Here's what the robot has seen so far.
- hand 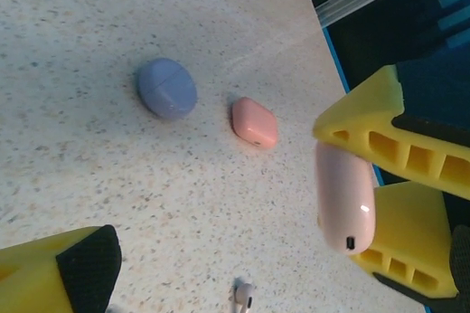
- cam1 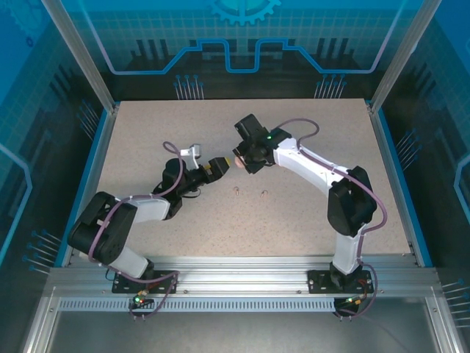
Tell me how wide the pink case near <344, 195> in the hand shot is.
2.1 centimeters
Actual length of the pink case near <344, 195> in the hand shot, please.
3.8 centimeters
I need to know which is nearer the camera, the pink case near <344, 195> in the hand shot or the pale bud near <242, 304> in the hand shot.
The pink case
